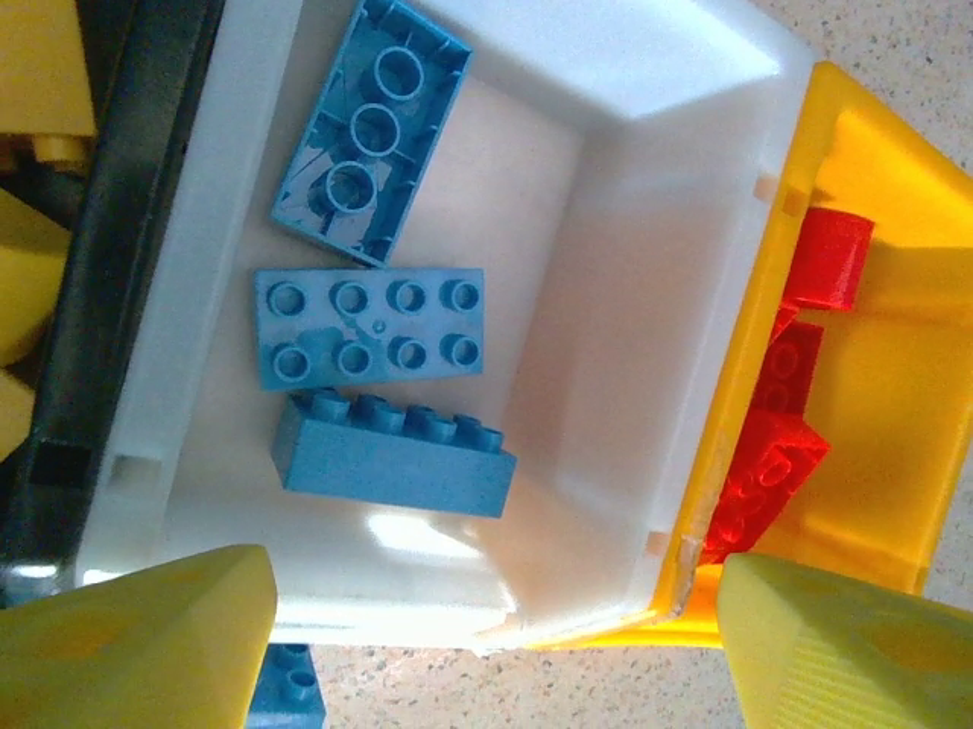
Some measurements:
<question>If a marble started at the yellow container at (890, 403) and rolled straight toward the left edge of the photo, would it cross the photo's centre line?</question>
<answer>yes</answer>
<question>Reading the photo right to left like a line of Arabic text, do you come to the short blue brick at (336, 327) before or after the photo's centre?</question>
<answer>after</answer>
